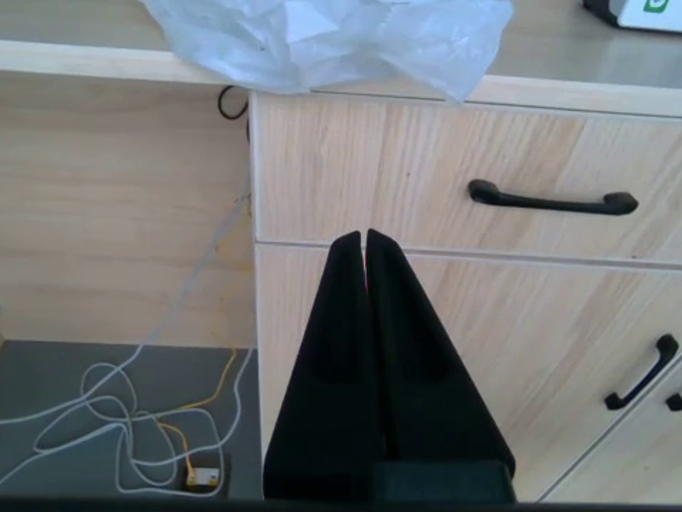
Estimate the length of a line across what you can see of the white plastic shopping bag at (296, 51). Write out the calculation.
Real span ~ 17.8 cm
Edges: (172, 51), (496, 51)
Apparent span = 496 - 172 = 324 px
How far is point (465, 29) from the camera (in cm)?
22.3
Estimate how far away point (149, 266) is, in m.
1.039
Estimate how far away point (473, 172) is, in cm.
34.8
